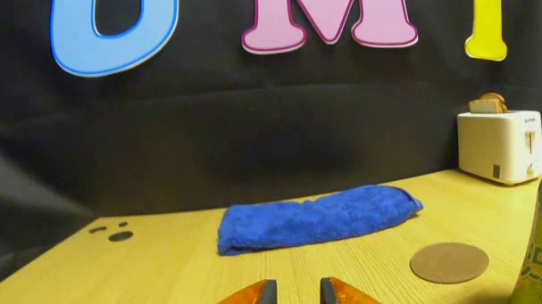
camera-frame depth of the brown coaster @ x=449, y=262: 10.5 inches.
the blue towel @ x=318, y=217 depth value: 17.8 inches.
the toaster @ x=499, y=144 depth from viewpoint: 17.6 inches.
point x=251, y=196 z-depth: 24.2 inches.
